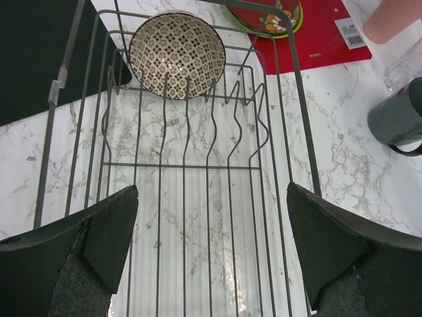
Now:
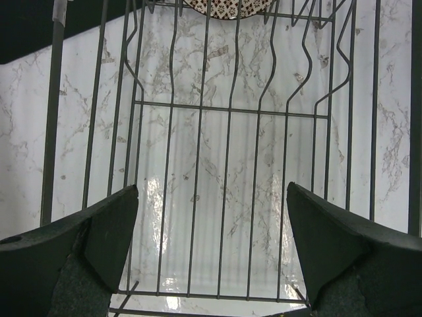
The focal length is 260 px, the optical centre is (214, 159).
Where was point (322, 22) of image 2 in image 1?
[247, 101]
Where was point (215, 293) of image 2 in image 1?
out of view
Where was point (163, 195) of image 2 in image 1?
hidden
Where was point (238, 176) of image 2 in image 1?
[194, 221]
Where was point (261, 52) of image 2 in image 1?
[204, 122]
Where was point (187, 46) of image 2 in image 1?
[146, 119]
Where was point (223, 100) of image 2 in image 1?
[177, 159]
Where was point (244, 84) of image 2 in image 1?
[193, 146]
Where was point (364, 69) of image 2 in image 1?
[281, 132]
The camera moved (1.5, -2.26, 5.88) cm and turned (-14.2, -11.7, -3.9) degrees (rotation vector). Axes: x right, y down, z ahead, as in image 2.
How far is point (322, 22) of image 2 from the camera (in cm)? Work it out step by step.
Match in image 1: (247, 101)
Lens distortion: small
Corrected for the turn = (247, 101) rotated by (14.2, 11.7, 3.9) degrees = (316, 27)
Parallax in x = 316 - 322 = -6 px, too small to triangulate
Estimated depth: about 30.2 cm
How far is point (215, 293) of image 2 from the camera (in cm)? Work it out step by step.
Match in image 1: out of view, so can't triangulate
Estimated depth: about 28.0 cm
